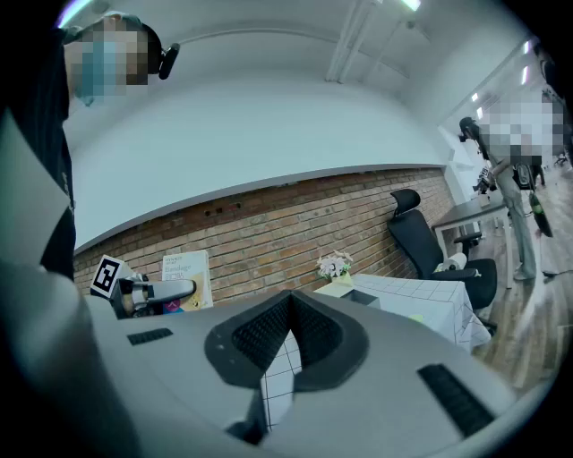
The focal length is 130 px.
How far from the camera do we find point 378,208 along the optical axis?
959mm

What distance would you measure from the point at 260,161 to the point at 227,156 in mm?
194

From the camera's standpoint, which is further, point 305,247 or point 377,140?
point 377,140

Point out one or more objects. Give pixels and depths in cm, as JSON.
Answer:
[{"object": "evenly lit brick wall", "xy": [269, 237], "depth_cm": 77.9}]

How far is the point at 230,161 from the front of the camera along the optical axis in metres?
0.680

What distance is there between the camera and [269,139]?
754mm

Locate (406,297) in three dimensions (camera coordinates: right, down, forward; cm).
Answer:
(40.4, 24.2, 34.3)

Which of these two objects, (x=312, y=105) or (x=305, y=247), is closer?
(x=305, y=247)

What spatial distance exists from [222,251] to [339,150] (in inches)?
39.54

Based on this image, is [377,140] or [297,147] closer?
[297,147]

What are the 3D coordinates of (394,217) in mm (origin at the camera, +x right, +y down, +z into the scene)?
(818, -68, 892)

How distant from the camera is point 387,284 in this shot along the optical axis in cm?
49.4

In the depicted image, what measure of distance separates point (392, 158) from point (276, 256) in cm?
127.7

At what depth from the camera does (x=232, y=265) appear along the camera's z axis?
0.712 metres

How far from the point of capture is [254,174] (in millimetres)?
694

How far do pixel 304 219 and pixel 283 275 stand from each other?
1.177 feet

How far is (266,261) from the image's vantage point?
74.6 cm

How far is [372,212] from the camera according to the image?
94.1cm
